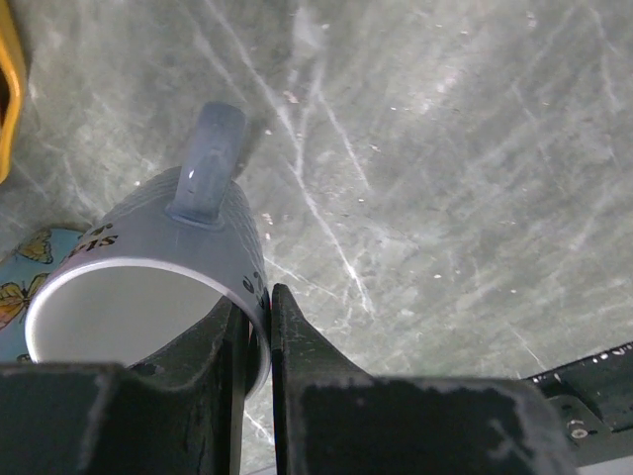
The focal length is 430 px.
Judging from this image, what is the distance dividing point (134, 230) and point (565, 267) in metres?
0.223

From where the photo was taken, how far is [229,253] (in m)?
0.122

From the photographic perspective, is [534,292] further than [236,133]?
Yes

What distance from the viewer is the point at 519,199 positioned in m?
0.215

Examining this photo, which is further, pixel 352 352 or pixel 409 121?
pixel 352 352

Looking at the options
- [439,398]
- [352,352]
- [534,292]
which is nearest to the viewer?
[439,398]

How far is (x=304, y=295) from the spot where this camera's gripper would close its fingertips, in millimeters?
120

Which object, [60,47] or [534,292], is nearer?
[60,47]

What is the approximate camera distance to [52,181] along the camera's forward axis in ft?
0.733

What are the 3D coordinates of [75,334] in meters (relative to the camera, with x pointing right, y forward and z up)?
(-0.080, 0.134, -0.032)

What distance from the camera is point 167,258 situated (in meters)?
0.105

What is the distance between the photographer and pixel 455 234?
0.754 feet

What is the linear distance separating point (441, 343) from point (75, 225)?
0.242 m

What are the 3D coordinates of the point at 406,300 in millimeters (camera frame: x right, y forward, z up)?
(54, 263, -38)

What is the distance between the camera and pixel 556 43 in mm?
171

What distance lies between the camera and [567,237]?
0.745ft

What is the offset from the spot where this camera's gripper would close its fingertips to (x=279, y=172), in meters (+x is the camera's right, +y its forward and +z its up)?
(0.000, 0.065, 0.051)

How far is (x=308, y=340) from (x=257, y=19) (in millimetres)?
136

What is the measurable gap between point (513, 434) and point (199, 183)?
0.331ft

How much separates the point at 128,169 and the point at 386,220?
0.452ft

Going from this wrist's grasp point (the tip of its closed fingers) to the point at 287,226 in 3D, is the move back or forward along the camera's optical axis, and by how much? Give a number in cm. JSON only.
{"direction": "forward", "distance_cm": 8.5}

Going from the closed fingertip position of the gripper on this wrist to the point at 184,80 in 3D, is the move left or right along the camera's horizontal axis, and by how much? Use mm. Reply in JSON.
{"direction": "left", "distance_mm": 40}

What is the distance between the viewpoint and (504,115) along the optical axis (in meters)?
0.190

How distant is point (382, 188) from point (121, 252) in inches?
5.50

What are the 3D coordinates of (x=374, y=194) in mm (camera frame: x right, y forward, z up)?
(28, 217, 22)

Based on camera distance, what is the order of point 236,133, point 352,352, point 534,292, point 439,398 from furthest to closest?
1. point 352,352
2. point 534,292
3. point 236,133
4. point 439,398

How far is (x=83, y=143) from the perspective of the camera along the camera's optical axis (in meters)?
0.208
